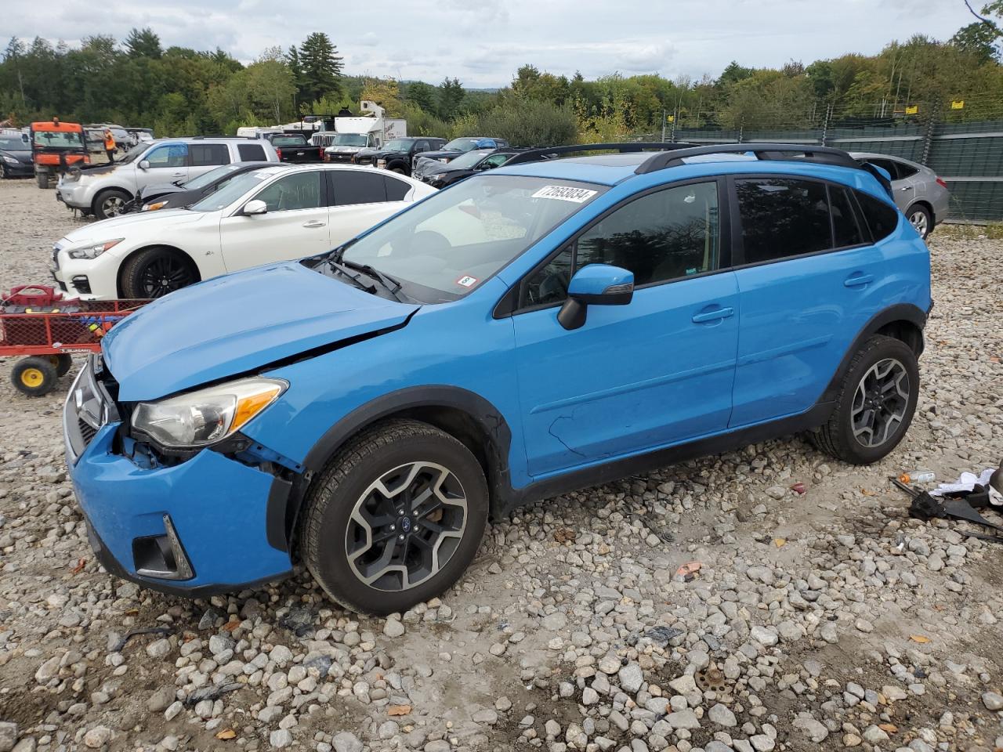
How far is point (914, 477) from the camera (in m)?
4.33
